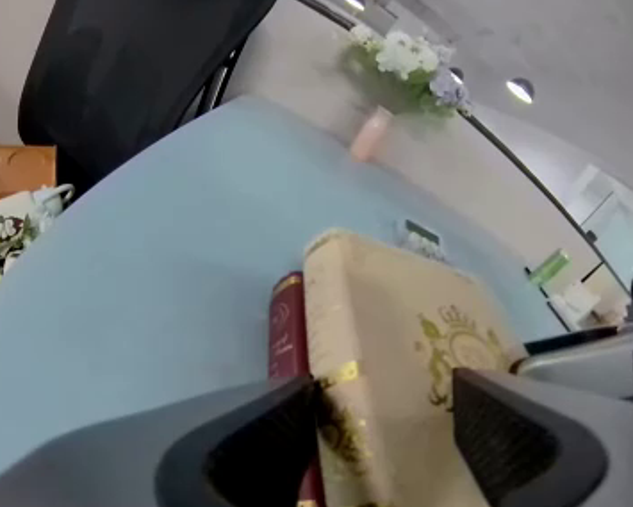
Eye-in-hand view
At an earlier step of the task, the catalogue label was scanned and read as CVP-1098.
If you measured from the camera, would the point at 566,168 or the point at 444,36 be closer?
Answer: point at 566,168
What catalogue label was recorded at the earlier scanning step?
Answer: The label was CVP-1098.
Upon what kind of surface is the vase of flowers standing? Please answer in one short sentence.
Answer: It is standing on a light blue tabletop with a curved edge.
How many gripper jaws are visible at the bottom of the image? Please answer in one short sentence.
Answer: Two gripper jaws are visible.
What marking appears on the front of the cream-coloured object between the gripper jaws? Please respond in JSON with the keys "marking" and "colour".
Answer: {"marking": "ornate crest with a crown", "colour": "gold"}
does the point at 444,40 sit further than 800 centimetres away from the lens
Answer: No.
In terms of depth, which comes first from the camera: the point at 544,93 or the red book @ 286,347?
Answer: red book @ 286,347
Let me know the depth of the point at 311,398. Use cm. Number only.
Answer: 11
